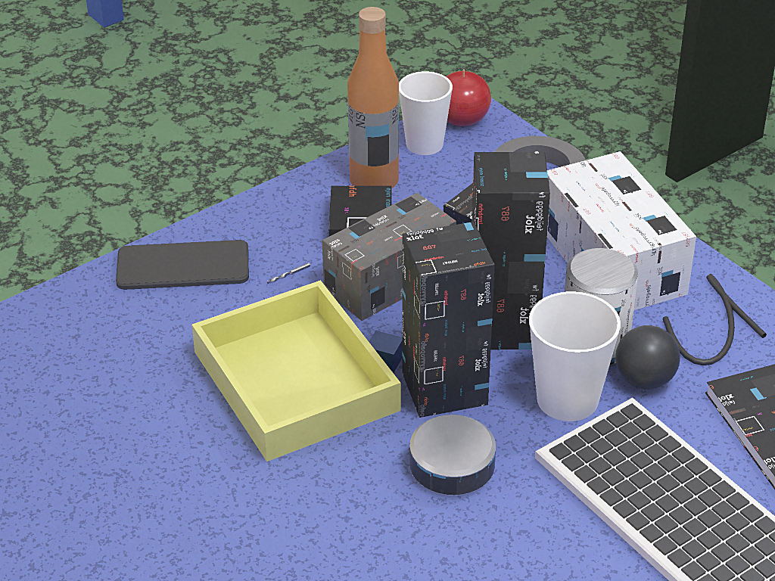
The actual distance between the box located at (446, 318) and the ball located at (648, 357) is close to 0.22 meters.
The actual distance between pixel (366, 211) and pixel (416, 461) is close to 0.41 meters.
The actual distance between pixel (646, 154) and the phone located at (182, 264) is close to 1.75 meters.
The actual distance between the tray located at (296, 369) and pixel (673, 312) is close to 0.42 meters.
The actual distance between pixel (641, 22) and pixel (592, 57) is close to 0.19 meters.
